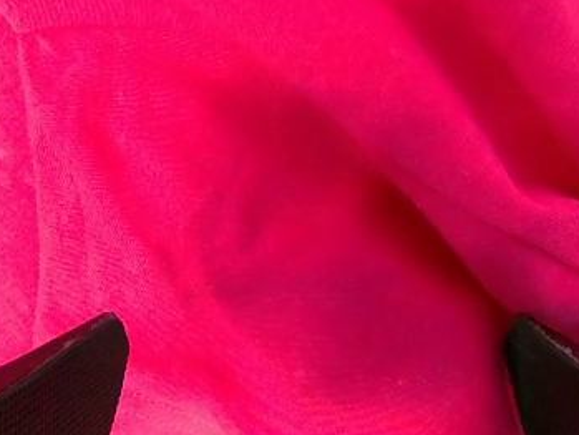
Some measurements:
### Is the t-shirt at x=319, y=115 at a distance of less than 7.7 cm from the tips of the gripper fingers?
yes

